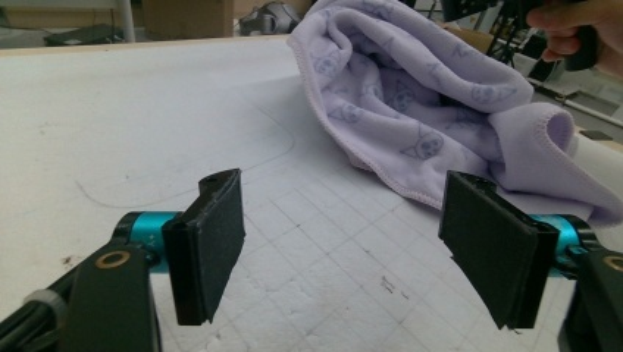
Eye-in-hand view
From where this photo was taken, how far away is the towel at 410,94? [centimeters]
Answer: 28.4 cm.
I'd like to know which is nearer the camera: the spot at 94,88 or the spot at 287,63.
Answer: The spot at 94,88.
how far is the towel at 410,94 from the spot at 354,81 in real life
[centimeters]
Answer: 5.3 cm.
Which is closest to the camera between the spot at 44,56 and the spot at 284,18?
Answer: The spot at 44,56.
